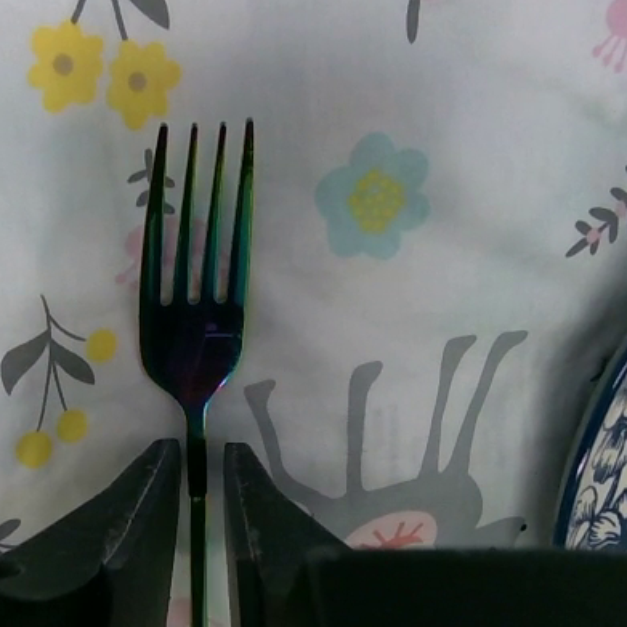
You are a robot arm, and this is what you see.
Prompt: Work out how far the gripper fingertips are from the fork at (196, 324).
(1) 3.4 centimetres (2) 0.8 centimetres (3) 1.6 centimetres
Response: 1

